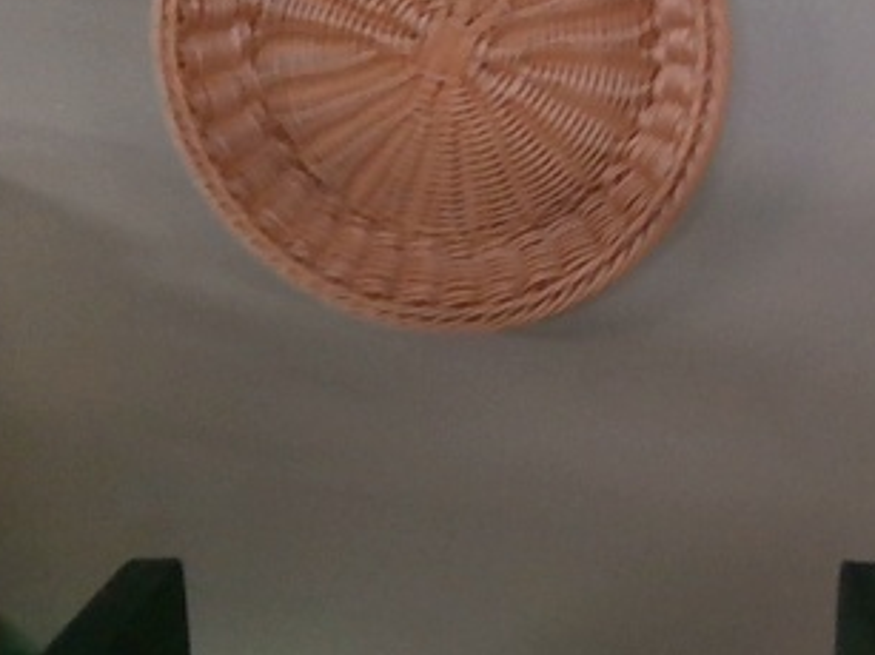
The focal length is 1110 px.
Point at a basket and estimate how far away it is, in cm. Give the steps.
Location: (446, 24)
Opposite edges: (158, 39), (728, 39)
Size in pixels = 728 - 158 = 570 px
Physical size ≈ 28.9 cm
Depth = focal length · physical size / size in pixels = 1110 · 28.9 / 570 = 56.3 cm
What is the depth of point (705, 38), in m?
0.550
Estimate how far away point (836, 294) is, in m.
0.640
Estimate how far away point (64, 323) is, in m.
0.666
